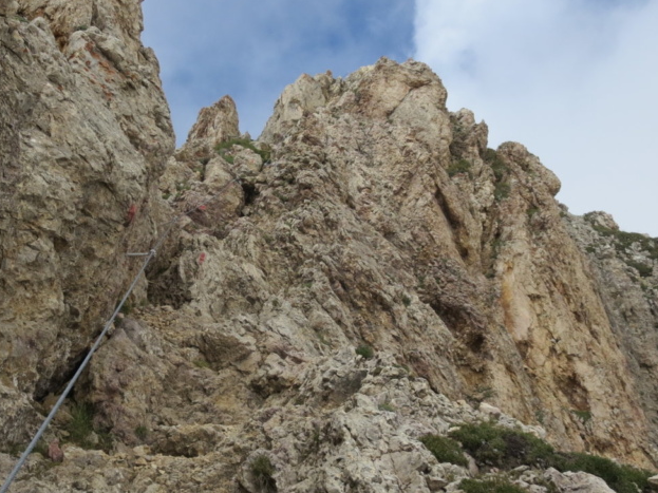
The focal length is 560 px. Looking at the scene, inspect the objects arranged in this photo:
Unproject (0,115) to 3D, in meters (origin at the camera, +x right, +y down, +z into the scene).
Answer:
(-6.91, -2.77, 10.99)

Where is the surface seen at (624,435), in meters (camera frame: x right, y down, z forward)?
(13.82, 8.96, 29.12)

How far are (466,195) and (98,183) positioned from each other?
2524 centimetres

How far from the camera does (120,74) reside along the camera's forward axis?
17.2 meters

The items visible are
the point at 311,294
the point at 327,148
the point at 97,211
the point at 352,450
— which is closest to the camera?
the point at 352,450

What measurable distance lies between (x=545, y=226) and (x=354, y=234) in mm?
14701

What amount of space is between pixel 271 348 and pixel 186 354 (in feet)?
8.72

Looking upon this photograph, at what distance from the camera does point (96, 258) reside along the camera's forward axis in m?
13.2

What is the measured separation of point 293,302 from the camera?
67.9 ft

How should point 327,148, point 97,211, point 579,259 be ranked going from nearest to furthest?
point 97,211, point 327,148, point 579,259

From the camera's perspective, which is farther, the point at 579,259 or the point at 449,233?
the point at 579,259

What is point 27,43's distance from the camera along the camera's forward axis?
12539 mm

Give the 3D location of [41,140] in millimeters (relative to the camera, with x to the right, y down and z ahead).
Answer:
(-6553, -2418, 12046)

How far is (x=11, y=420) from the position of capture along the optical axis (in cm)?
1004

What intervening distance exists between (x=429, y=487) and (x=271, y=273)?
12647 mm

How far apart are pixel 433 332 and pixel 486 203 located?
13.1 metres

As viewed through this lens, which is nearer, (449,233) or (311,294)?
(311,294)

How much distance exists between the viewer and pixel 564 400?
28.7 meters

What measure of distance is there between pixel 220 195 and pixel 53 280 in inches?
564

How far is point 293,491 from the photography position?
35.0 ft

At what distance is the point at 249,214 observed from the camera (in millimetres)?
25470

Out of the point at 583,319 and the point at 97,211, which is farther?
the point at 583,319

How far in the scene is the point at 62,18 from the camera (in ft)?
54.7
